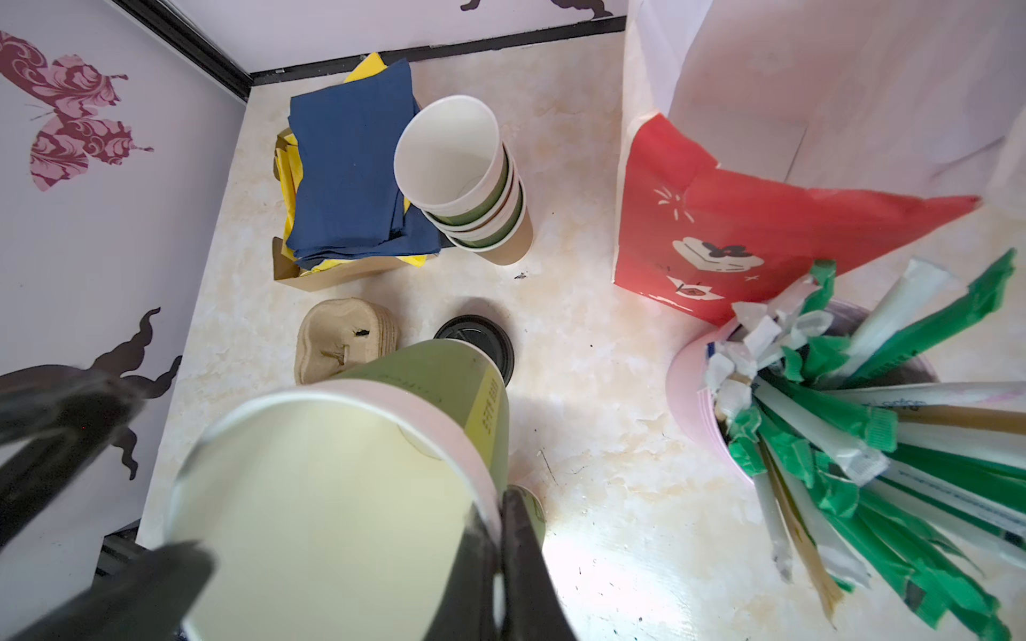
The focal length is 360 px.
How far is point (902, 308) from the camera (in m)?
0.165
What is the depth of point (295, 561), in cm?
11.6
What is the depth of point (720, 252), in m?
0.166
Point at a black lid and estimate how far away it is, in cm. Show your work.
Pixel: (468, 328)
Opposite edges: (450, 320), (513, 362)
Size in pixels = √((513 − 450)² + (362 − 320)²) = 76 px
Actual size ≈ 8.0 cm
Distance = focal length × actual size / size in pixels = 360 × 8.0 / 76 = 37.9 cm
